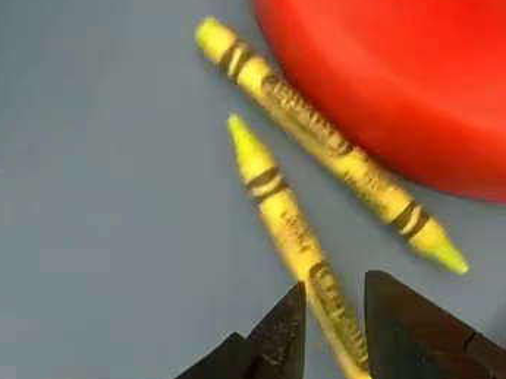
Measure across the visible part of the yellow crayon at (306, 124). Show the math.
Actual size ≈ 9.2 cm
Edge pixels: (199, 25), (465, 271)
Apparent size = √((465 - 199)² + (271 - 25)²) = 362 px
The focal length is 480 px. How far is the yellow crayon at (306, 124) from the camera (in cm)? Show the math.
Depth = focal length · actual size / apparent size = 480 · 9.2 / 362 = 12.2 cm
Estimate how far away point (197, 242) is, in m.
0.121
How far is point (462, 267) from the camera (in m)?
0.119
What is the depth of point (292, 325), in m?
0.078
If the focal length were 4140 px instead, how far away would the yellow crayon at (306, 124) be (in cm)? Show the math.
Depth = focal length · actual size / apparent size = 4140 · 9.2 / 362 = 105.2 cm
